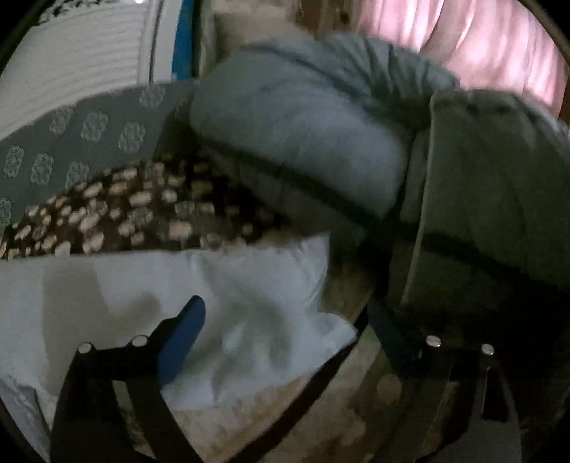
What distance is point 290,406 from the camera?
15.0 cm

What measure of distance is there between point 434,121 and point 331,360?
329 millimetres

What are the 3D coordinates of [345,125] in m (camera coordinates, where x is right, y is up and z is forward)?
(0.077, 0.142, 0.255)

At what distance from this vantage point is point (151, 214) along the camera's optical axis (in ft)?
1.054

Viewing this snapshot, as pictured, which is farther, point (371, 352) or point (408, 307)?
point (408, 307)

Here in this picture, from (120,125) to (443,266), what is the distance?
70.2cm

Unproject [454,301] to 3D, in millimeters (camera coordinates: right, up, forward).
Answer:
(197, -78, 195)

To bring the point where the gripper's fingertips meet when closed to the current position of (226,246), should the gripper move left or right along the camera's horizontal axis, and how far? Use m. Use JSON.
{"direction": "left", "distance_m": 0.084}

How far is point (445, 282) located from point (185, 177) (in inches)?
19.47

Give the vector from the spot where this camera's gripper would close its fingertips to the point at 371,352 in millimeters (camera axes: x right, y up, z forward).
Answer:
(90, -89, 72)

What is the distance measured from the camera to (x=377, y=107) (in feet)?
1.050

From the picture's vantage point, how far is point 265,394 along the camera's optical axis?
157mm

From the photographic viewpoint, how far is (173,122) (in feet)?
1.648

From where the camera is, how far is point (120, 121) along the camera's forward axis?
1.279ft

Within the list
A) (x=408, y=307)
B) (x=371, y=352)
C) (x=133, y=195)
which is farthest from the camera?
(x=133, y=195)

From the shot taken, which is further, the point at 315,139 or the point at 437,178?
the point at 315,139

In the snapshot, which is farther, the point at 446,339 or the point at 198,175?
the point at 198,175

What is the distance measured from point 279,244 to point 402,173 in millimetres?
193

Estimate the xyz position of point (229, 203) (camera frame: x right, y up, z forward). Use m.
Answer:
(-0.104, 0.057, 0.388)

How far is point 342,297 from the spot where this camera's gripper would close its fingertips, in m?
0.152

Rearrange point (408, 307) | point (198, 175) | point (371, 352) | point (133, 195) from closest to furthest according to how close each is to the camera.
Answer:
1. point (371, 352)
2. point (408, 307)
3. point (133, 195)
4. point (198, 175)

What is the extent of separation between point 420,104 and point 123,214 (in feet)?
1.815

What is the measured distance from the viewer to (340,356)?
0.196 metres

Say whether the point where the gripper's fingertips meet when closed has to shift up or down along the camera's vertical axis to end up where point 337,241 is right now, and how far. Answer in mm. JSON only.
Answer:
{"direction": "up", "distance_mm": 28}

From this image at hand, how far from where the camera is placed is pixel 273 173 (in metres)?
0.286

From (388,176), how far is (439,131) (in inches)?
4.36

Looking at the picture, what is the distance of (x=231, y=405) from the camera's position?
0.467 feet
